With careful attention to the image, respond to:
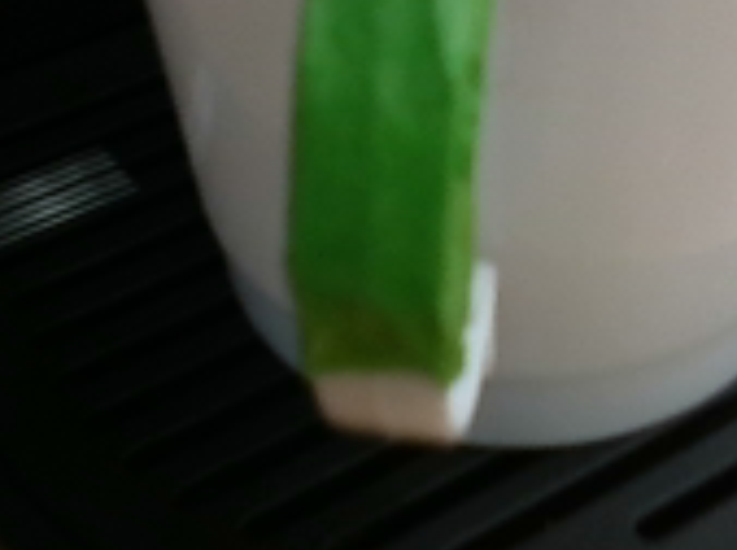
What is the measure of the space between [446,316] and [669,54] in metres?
0.034

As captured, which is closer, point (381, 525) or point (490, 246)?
point (490, 246)

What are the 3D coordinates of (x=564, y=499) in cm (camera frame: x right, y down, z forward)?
(1.9, 2.1, 12.8)

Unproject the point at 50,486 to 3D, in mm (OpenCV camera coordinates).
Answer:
(-30, 20, 128)

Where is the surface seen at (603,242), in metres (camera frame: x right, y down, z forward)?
(0.018, -0.003, 0.104)

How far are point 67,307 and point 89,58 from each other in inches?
1.62

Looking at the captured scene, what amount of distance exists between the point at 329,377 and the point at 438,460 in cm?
6.2

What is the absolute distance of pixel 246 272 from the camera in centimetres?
13.0

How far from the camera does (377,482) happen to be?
128 mm

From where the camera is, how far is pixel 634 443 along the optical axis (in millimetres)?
129

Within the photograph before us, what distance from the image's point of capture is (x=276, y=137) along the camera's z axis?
10.5 cm

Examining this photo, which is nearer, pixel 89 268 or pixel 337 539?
pixel 337 539

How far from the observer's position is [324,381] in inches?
2.71

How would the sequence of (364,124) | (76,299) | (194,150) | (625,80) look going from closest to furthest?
(364,124), (625,80), (194,150), (76,299)

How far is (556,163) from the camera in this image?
9.6 cm

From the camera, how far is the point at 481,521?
125 mm

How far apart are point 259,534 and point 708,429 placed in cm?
4.4

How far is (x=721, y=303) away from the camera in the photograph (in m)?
0.117

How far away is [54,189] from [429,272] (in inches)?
4.01

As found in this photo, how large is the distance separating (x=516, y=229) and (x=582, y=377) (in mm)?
23

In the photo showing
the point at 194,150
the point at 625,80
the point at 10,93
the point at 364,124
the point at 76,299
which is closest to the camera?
the point at 364,124

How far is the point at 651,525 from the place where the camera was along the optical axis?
12.5cm

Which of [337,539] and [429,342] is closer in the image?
[429,342]
